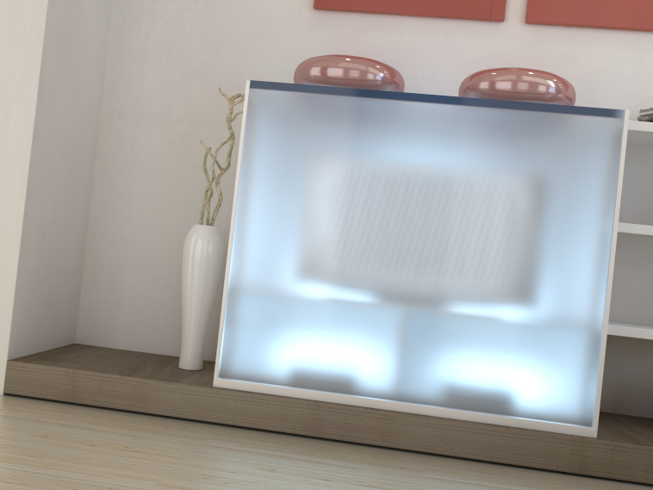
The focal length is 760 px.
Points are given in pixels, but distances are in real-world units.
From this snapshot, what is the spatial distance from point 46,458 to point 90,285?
5.46 feet

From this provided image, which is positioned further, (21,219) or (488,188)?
(21,219)

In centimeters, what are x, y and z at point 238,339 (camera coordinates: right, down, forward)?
(-40, 42, 343)

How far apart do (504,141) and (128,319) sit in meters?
2.23

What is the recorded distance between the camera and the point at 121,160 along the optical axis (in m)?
4.22

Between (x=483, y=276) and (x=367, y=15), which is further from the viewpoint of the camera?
(x=367, y=15)

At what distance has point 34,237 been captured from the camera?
365cm

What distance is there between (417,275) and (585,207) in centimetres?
77

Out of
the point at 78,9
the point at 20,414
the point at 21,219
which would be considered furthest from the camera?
the point at 78,9

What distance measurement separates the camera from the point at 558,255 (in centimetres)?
327

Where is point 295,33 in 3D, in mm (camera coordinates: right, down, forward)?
(-170, -1146, 4113)

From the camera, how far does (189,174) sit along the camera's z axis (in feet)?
13.7

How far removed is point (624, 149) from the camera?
10.7 feet

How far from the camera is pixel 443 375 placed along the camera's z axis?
332 centimetres

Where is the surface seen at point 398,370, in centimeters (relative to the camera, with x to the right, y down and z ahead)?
(31, 55, 334)

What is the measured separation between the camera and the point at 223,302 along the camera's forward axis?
3.44 meters

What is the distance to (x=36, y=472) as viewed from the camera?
252 centimetres

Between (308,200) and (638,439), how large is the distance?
1.76m

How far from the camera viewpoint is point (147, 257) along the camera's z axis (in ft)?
13.7

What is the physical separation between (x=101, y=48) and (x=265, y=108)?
1.28m

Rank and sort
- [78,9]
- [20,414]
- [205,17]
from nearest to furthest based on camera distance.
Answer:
[20,414] < [78,9] < [205,17]

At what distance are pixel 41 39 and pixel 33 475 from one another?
2040mm

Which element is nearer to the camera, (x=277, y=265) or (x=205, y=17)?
(x=277, y=265)
